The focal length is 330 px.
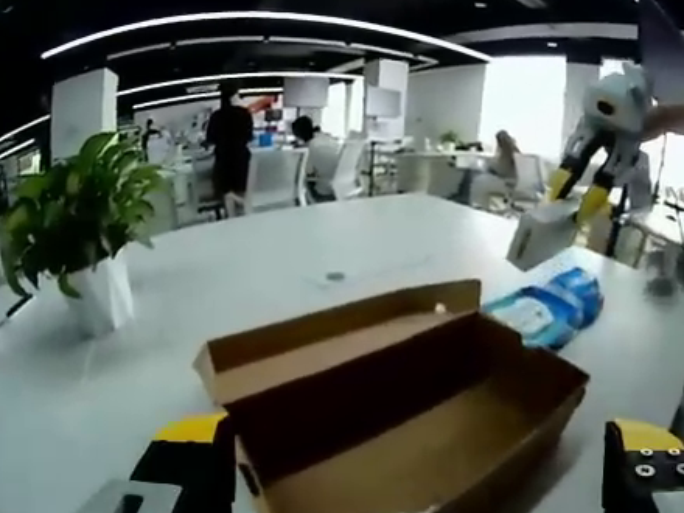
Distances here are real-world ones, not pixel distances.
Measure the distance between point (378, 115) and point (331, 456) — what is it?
146.48 inches

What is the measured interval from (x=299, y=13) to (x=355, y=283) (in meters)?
4.120

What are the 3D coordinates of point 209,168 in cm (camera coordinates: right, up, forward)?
(-124.5, 78.5, 277.0)

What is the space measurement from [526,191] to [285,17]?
342.6 centimetres

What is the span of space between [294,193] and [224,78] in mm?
4841

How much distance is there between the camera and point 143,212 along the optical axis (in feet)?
1.738

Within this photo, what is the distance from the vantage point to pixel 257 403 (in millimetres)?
251

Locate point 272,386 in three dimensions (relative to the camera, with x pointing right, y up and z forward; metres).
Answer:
(-0.062, -0.106, 0.257)

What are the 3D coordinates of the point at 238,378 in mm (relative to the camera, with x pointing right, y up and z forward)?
(-113, -122, 316)

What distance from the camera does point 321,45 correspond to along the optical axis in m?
4.870

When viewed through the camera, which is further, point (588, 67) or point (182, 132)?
point (182, 132)

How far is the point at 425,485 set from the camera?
23.8cm

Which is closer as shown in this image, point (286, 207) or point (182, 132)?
point (286, 207)

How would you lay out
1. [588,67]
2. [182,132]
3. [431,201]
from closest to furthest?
[431,201]
[588,67]
[182,132]

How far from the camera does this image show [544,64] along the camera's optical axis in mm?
3504

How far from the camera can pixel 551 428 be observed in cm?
20.6

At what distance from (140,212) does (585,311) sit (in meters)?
0.799

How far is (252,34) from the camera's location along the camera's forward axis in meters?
4.029

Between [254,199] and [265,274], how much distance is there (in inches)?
64.76

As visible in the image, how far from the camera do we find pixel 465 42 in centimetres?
408.1

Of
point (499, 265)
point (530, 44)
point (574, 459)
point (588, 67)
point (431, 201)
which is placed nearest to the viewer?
point (574, 459)

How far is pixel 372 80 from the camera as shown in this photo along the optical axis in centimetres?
527.7
